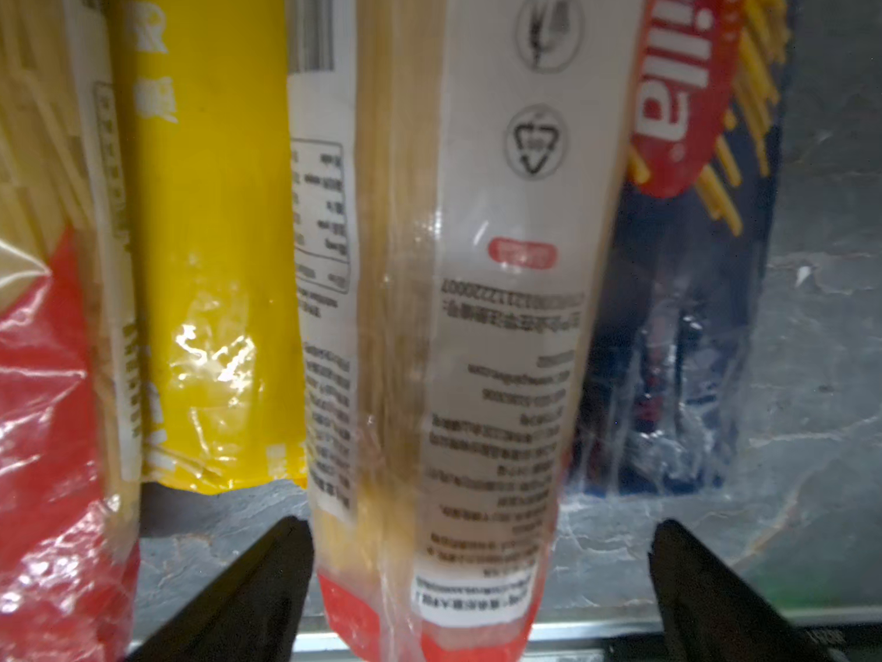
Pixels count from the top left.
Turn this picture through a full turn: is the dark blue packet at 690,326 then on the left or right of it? Right.
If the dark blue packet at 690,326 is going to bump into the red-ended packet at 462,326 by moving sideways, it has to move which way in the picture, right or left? Left.
